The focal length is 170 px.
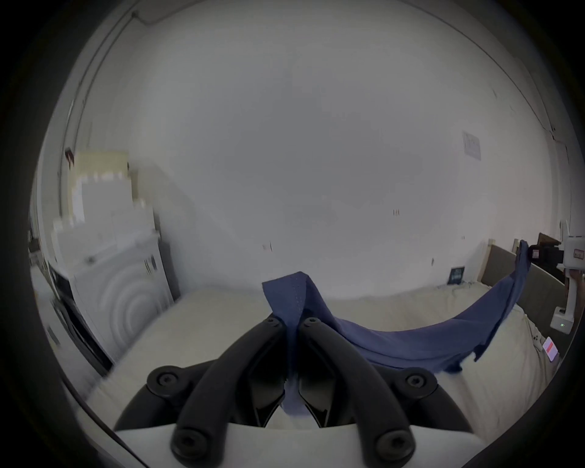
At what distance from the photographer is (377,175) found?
28.97 inches

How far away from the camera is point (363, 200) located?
768 mm

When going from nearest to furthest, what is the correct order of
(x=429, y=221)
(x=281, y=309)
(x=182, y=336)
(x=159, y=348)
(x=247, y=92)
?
(x=281, y=309)
(x=159, y=348)
(x=182, y=336)
(x=247, y=92)
(x=429, y=221)

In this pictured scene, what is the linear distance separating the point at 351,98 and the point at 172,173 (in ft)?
3.355

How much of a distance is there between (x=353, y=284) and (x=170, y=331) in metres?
0.909

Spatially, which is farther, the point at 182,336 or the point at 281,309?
the point at 182,336

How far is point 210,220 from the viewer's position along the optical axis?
32.77 inches

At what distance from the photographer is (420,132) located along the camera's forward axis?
2.151 feet

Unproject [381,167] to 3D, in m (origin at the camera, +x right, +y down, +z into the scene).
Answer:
(0.426, -0.324, 0.724)

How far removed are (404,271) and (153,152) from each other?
1.654m

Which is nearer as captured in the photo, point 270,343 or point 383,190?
point 270,343

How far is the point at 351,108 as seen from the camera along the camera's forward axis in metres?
0.660

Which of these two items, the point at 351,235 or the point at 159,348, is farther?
the point at 351,235

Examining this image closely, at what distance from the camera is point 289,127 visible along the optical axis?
701mm

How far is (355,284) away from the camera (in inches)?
34.47

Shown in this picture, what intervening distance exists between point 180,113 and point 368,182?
1.094 m

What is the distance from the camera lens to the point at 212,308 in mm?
707

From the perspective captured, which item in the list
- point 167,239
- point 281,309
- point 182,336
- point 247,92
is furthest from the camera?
point 167,239

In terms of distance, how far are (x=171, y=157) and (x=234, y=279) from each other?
0.779 metres

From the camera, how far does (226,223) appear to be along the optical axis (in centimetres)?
83.1

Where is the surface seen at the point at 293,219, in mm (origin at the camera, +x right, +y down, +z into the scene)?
(4, -69, 809)

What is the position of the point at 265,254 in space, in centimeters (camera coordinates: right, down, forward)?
(-13.9, 10.1, 86.0)

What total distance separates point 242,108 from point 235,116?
0.056 metres
